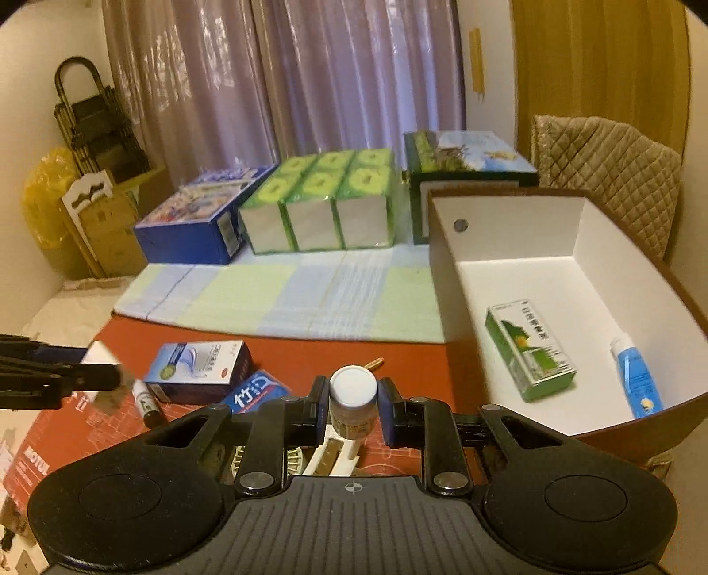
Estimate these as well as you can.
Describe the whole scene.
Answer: A black gripper holds a small white-topped bottle above a table with a red covering and a checked cloth. Several boxes and packs sit on the table, and an open box on the right holds a small green-and-white carton and a blue-and-white tube. Behind the table are curtains, a quilted chair cover and some items stacked in the corner.
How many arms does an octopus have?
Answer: Eight arms
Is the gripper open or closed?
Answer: The gripper is closed around a small bottle.
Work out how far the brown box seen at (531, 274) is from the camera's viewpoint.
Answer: Around 417 mm
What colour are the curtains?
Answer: The curtains are a shiny greyish purple.
